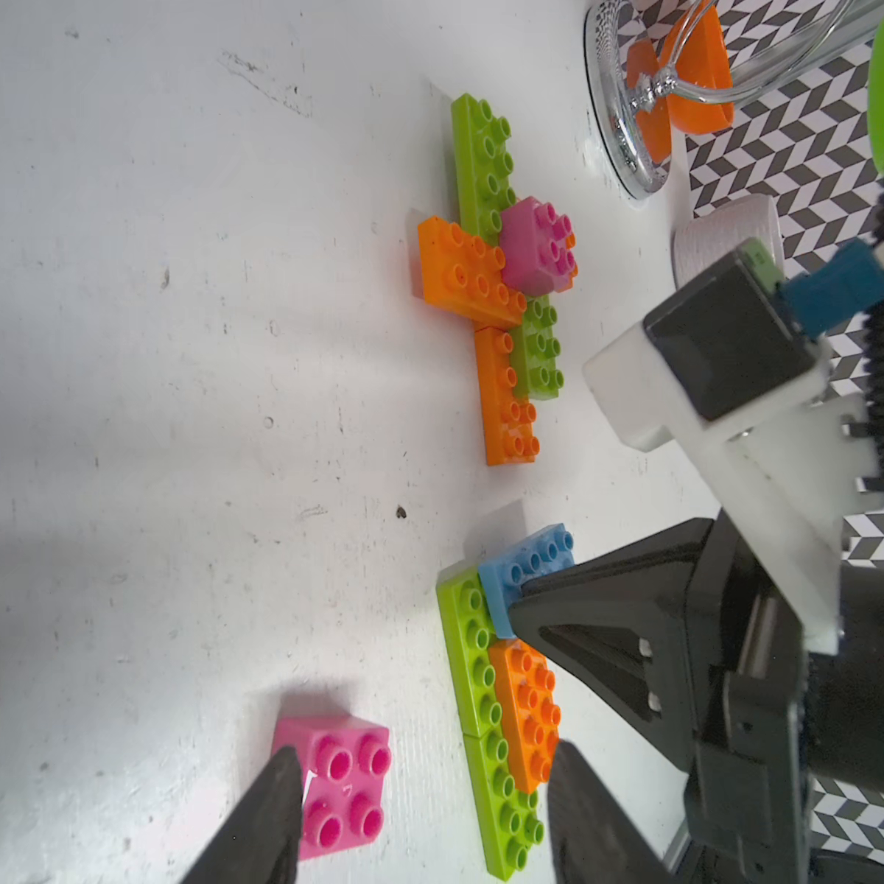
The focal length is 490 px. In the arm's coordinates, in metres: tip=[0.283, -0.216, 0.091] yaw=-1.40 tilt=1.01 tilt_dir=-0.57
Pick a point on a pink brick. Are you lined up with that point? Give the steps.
Pink brick: at (345, 787)
Where the gripper would land, going straight down: (218, 692)
Offset right in the image ≈ 0.035 m
Offset up in the image ≈ -0.028 m
Image right, in the arm's axes = (cos(yaw), sin(yaw)) = (cos(-1.40), sin(-1.40)) = (0.170, -0.985)
Image up, in the arm's axes = (-sin(yaw), cos(yaw)) = (0.985, 0.170)
Move = offset right · image right + offset up · image up = 0.035 · (0.170, -0.985) + (-0.028) · (0.985, 0.170) = (-0.022, -0.039) m
Target = tip + move = (0.283, -0.216) + (-0.022, -0.039) = (0.261, -0.255) m
Distance to move = √((-0.022)² + (-0.039)²) = 0.045 m
Lined up (within 0.02 m)? 0.045 ≥ 0.02, so no
